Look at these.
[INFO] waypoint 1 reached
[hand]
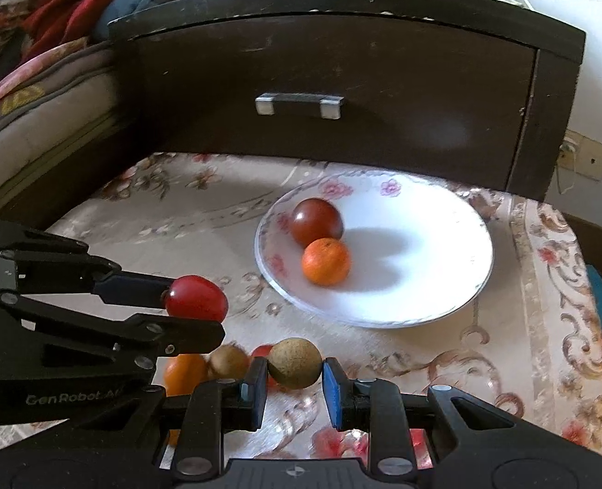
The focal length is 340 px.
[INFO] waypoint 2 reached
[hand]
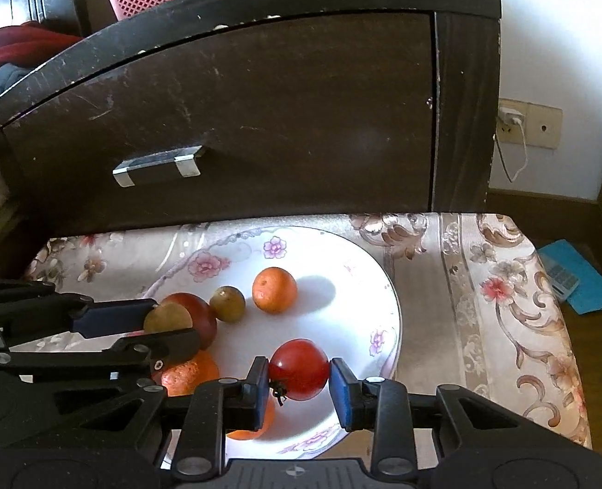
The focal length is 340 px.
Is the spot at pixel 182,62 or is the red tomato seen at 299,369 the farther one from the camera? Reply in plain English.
The spot at pixel 182,62 is the more distant one.

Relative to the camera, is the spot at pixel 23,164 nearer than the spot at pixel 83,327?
No

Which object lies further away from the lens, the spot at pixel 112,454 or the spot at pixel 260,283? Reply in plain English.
My answer is the spot at pixel 260,283.

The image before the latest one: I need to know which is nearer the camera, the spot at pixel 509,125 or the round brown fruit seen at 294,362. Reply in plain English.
It looks like the round brown fruit seen at 294,362 is nearer.

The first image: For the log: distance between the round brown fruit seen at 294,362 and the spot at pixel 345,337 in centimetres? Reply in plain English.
Approximately 10.0 cm.

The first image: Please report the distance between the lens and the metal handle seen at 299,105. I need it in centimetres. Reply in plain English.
Approximately 33.5 cm.

